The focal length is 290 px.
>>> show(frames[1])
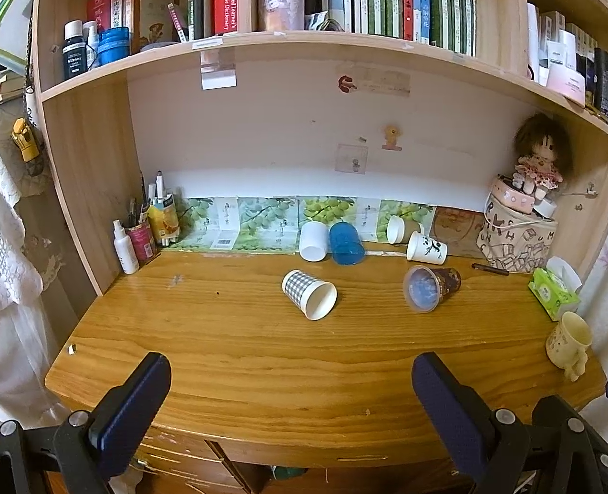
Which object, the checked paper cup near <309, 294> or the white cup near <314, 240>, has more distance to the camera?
white cup

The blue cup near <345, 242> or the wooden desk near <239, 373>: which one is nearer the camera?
wooden desk

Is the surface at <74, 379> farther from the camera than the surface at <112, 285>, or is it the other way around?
surface at <112, 285>

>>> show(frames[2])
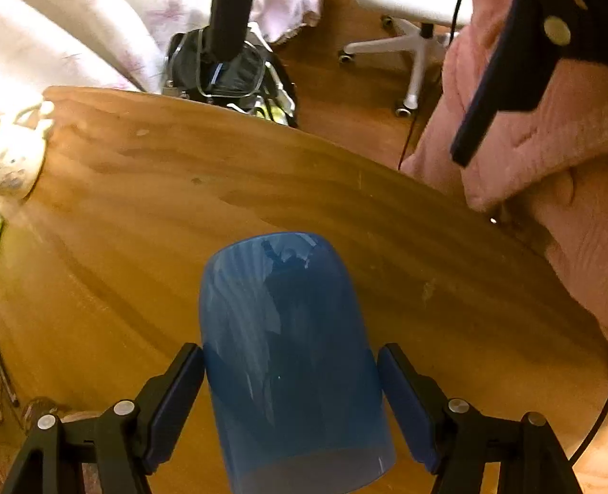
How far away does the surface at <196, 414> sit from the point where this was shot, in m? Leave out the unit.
0.160

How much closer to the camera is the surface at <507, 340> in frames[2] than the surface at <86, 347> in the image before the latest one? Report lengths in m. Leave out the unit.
0.278

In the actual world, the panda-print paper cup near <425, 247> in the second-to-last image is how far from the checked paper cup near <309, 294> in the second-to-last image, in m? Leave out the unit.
0.314

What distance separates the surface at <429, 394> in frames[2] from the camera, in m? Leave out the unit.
0.074

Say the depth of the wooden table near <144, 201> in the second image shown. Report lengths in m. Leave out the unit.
0.191

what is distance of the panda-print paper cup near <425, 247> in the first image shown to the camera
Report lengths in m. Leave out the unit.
0.626

